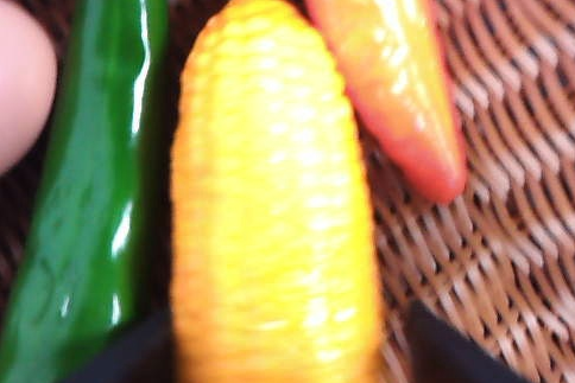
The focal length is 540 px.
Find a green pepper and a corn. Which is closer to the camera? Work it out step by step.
Green pepper: pixel (94, 176), depth ≈ 12.4 cm
Corn: pixel (273, 260), depth ≈ 10.3 cm
Comparison: 10.3 < 12.4
Closer: corn
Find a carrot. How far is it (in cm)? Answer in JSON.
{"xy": [379, 34], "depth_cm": 12.2}
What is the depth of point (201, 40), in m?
0.12
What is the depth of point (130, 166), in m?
0.12
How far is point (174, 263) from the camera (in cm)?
11.3
